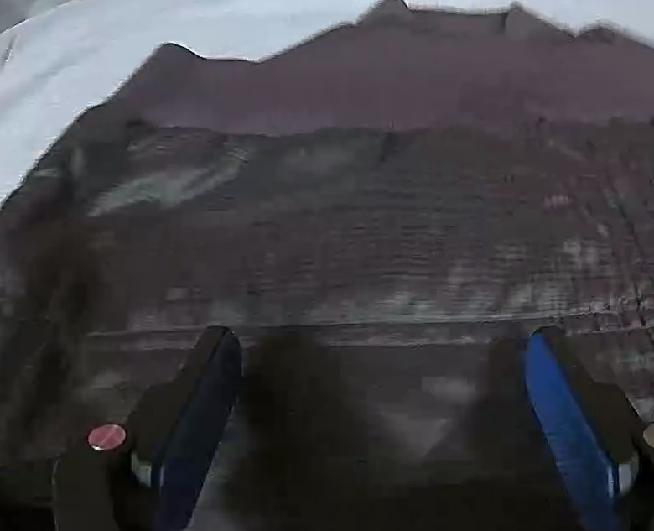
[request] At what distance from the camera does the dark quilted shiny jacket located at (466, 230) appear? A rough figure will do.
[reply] About 15 cm.
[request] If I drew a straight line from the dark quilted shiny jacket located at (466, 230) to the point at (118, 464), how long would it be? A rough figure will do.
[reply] 12 cm or so.
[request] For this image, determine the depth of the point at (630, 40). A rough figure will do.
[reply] Maybe 23 cm.
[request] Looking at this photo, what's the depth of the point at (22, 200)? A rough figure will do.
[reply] Its depth is about 18 cm.
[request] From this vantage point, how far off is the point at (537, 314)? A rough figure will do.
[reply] It's about 13 cm away.
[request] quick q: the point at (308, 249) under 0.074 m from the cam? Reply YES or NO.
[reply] NO.
